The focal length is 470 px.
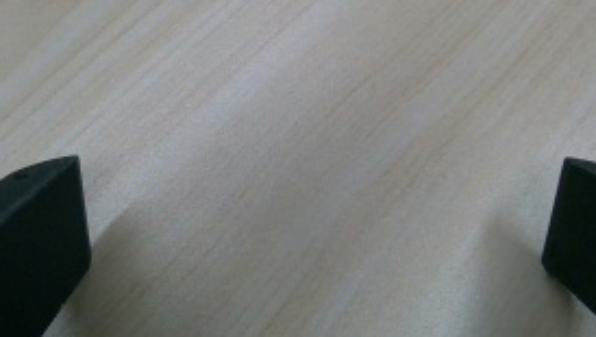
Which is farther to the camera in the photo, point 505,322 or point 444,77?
point 444,77

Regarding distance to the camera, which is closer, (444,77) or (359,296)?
(359,296)

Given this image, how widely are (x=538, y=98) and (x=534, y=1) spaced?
1.30 inches

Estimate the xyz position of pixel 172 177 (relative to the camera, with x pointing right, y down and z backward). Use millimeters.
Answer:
(-28, 2, -106)

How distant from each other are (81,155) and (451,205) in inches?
3.34

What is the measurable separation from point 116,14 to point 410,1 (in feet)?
0.266

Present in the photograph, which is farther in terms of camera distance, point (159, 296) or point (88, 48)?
point (88, 48)

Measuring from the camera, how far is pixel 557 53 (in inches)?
4.95

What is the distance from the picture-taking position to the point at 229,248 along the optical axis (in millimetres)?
100

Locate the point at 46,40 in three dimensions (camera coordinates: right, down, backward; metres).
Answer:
(-0.066, -0.034, -0.119)

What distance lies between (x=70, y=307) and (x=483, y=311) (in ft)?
0.272

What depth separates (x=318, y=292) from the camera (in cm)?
9.8

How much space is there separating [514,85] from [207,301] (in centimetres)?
9.0

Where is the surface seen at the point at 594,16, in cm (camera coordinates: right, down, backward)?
(8.2, -4.2, -13.2)

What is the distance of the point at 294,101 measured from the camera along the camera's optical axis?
0.116m

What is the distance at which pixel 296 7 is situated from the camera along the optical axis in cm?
12.8

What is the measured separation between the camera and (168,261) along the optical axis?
0.323 ft

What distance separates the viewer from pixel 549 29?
0.129m

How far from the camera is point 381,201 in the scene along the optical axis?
4.19 inches

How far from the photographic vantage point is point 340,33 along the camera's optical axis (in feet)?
0.409

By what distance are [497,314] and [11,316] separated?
0.284 feet
